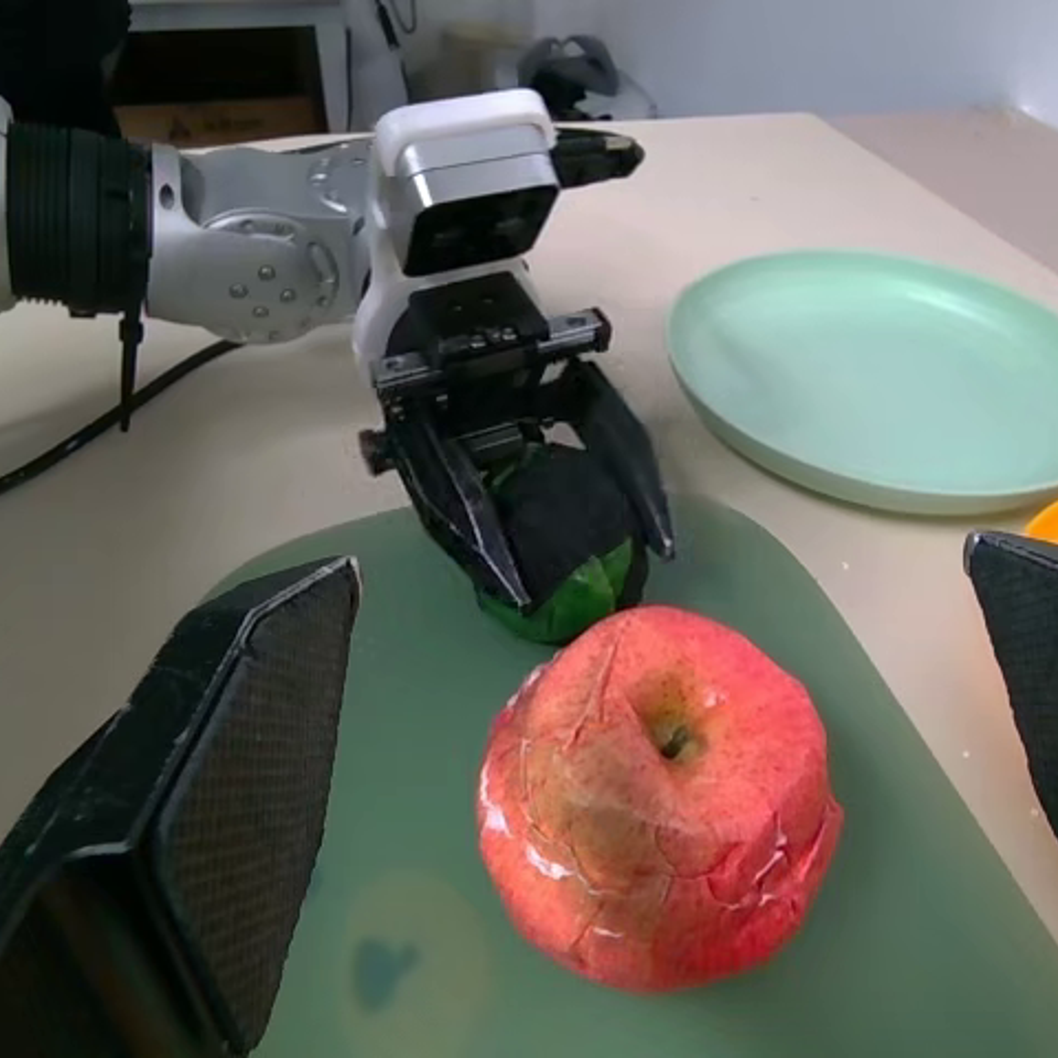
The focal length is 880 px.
The apple @ (660, 816) width? (Unit: centimeters) Answer in JSON.

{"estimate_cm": 7.6}

Looking at this photo, what's the depth of the apple @ (660, 816)? (Unit: centimeters) Answer in JSON.

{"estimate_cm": 16.4}

